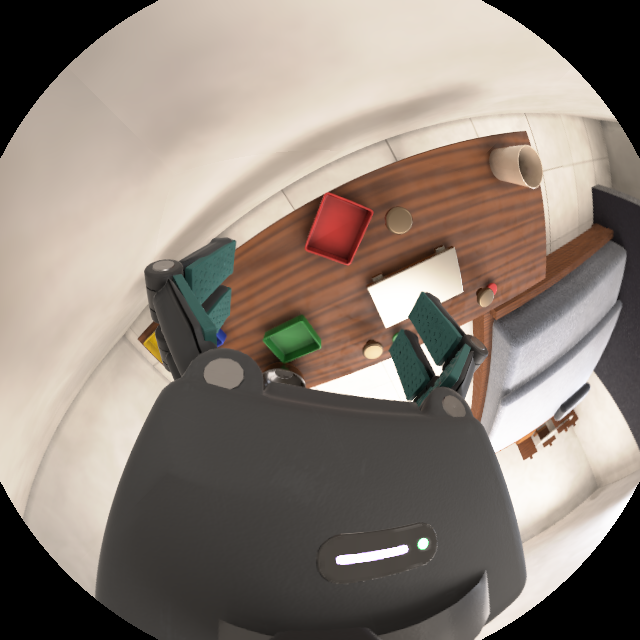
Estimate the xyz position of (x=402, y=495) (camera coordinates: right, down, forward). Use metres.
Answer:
(0.013, 0.028, 0.024)

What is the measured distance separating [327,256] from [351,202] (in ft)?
0.30

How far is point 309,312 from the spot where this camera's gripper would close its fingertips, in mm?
290

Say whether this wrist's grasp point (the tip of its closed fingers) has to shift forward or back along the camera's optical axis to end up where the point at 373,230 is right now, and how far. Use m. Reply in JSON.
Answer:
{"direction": "forward", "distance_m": 0.199}

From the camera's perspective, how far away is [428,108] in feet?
1.11

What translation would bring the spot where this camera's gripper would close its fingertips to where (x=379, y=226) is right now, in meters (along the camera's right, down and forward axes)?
(0.096, -0.142, 0.194)

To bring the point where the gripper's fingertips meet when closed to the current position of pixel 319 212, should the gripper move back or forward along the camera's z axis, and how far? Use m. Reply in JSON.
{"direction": "forward", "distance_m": 0.162}

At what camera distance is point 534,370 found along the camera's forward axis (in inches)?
39.72

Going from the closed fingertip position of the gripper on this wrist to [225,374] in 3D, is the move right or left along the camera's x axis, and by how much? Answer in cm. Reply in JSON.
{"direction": "left", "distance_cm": 2.0}

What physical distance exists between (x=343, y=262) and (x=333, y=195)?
0.11 metres

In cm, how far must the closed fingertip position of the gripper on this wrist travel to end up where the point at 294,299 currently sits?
27.9

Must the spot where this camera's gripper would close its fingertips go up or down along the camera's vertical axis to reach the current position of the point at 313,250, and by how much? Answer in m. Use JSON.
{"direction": "up", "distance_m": 0.099}

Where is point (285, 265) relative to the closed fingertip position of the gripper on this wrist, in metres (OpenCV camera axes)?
(-0.062, -0.084, 0.235)

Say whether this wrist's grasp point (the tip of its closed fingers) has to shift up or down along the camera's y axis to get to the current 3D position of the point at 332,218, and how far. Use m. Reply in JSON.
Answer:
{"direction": "up", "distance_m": 0.149}

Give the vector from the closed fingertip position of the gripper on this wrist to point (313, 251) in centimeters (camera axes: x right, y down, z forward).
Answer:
(-1.2, -9.6, 19.7)

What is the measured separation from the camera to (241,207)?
0.72m

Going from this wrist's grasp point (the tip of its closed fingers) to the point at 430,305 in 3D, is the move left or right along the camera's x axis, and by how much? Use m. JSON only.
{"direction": "right", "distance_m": 0.061}

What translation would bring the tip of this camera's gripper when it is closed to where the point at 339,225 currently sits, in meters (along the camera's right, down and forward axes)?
(0.029, -0.140, 0.193)

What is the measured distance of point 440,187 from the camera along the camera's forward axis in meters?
0.28

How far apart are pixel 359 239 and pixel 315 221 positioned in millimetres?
73
